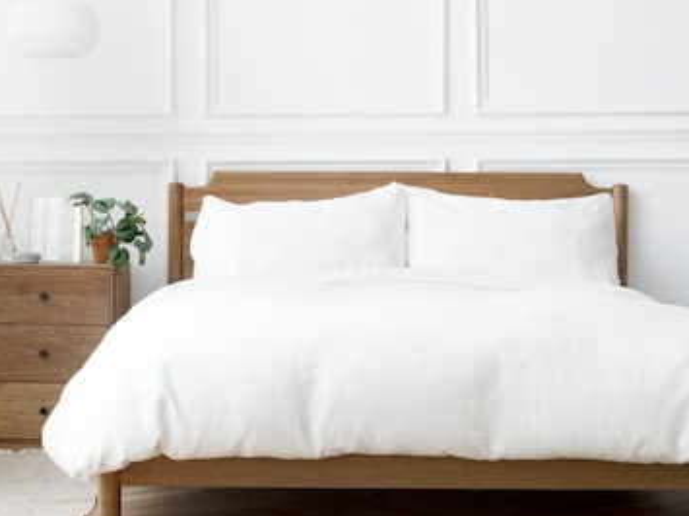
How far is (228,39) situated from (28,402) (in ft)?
5.40

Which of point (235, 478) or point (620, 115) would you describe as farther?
point (620, 115)

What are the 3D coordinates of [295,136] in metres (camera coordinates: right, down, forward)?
(-0.19, -0.48, 5.55)

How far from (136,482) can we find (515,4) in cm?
282

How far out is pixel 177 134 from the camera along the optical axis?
219 inches

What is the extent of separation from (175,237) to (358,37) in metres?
1.08

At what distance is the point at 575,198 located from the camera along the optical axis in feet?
17.5

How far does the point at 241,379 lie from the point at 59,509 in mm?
870

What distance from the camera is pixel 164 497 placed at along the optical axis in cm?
411

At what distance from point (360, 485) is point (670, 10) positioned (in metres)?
2.83

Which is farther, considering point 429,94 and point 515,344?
point 429,94

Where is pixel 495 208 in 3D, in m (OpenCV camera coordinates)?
(0.55, -0.18, 5.13)

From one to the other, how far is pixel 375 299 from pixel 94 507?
3.36ft

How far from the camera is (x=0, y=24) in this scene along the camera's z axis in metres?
5.60

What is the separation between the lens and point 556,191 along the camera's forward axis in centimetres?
543

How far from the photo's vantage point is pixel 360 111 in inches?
218

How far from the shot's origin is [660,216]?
18.2ft

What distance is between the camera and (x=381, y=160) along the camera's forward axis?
18.2ft

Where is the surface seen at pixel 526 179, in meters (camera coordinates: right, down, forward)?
(0.71, -0.31, 5.44)

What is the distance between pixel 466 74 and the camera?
5539 mm
